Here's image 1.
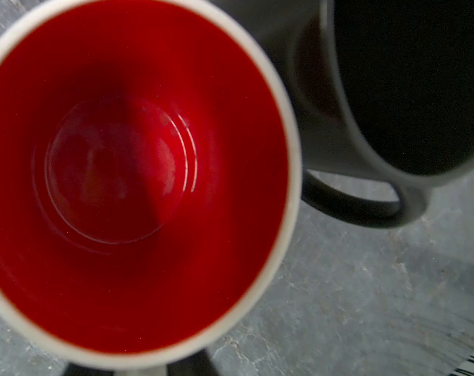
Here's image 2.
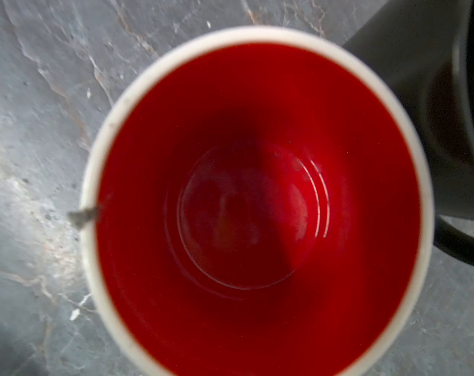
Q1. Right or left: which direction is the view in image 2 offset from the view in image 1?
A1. left

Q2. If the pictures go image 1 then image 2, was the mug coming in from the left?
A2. yes

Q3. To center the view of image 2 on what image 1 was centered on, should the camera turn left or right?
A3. right

